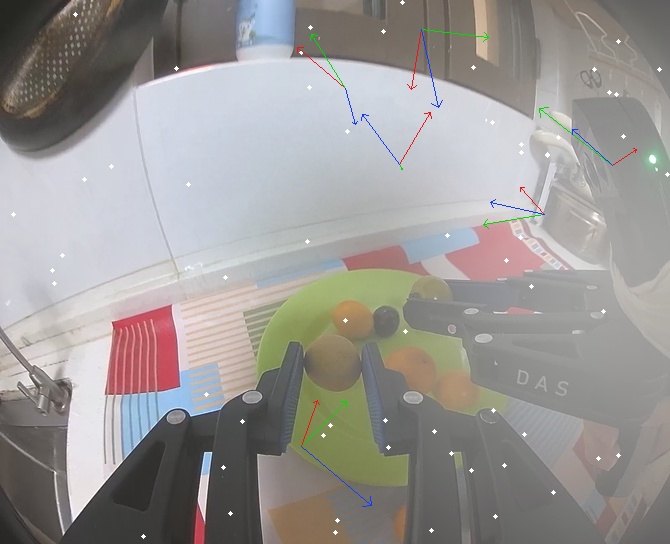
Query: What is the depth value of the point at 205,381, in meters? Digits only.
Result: 0.195
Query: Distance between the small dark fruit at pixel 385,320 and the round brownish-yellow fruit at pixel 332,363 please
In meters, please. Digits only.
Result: 0.125
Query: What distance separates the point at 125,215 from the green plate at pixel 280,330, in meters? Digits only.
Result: 0.194
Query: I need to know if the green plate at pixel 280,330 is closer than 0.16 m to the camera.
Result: No.
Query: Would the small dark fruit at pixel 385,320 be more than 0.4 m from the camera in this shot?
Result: No.
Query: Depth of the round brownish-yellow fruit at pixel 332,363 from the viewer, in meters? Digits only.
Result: 0.105
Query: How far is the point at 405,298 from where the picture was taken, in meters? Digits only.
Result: 0.262
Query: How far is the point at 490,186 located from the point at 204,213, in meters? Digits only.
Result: 0.450
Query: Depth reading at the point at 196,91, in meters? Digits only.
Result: 0.150
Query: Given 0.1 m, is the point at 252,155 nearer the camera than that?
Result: No.
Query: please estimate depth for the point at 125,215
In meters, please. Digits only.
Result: 0.185
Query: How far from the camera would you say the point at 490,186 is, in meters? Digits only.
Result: 0.375
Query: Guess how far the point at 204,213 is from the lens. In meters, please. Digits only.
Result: 0.226
